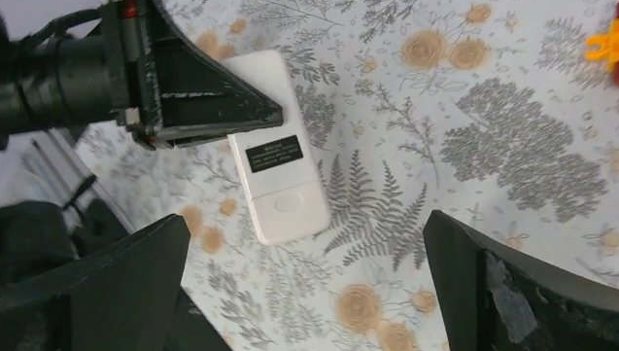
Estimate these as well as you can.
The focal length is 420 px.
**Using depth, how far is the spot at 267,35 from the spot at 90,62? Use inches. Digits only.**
10.1

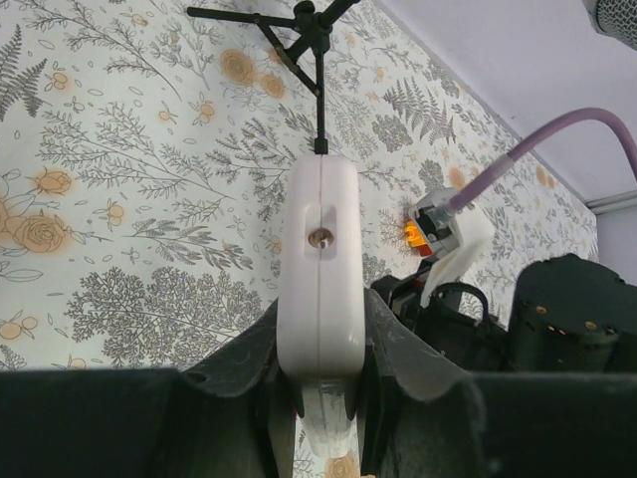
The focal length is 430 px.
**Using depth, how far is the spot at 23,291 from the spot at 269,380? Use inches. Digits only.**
11.3

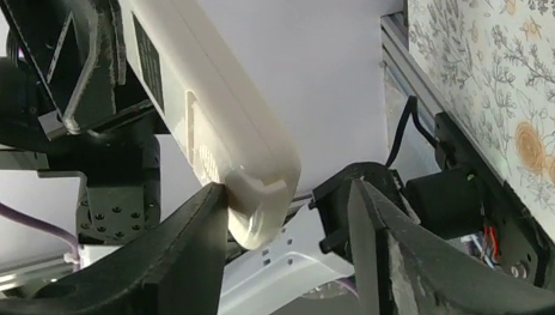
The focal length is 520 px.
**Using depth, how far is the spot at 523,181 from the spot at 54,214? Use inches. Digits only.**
27.3

